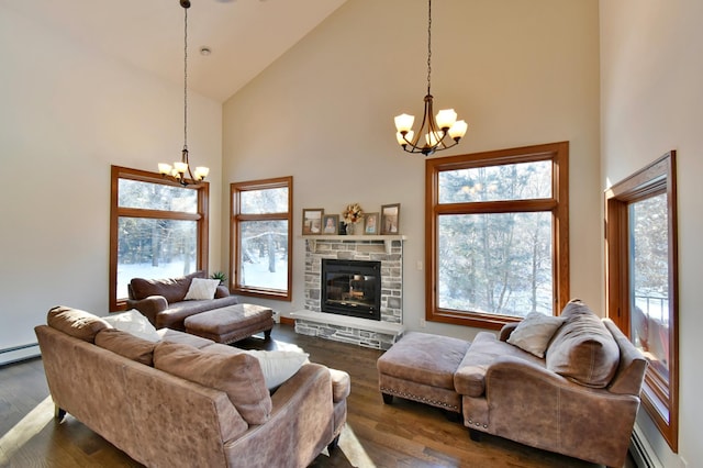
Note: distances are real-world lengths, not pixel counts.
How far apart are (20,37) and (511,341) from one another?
6.57 meters

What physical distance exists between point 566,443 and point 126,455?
300cm

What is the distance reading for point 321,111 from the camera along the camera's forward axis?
5.14 metres

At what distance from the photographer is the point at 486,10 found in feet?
12.9

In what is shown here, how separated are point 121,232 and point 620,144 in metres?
6.35

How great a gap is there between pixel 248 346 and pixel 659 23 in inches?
199

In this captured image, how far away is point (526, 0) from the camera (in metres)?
3.73

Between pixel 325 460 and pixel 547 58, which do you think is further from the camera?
pixel 547 58

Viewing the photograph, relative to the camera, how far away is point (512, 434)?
87.9 inches

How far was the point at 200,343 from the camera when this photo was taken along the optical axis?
302 centimetres

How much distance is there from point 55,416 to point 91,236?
268 centimetres

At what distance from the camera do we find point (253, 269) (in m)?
6.00

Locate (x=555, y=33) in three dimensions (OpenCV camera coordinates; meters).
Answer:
(2.31, -2.27, 3.59)

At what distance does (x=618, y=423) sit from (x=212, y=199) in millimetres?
6277

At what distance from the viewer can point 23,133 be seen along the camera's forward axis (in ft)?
12.7

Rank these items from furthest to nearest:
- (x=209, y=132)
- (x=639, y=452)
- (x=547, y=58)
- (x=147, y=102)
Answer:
(x=209, y=132) > (x=147, y=102) > (x=547, y=58) > (x=639, y=452)

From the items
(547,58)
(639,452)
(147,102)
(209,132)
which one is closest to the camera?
(639,452)

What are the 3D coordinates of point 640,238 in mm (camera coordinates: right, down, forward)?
(2428, 41, 2658)

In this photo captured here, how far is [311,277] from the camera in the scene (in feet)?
16.8

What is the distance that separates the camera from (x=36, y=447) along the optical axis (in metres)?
2.28

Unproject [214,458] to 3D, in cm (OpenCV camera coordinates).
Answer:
(-64, 106, 149)

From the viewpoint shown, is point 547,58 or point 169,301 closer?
point 547,58

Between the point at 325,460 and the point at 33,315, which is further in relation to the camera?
the point at 33,315
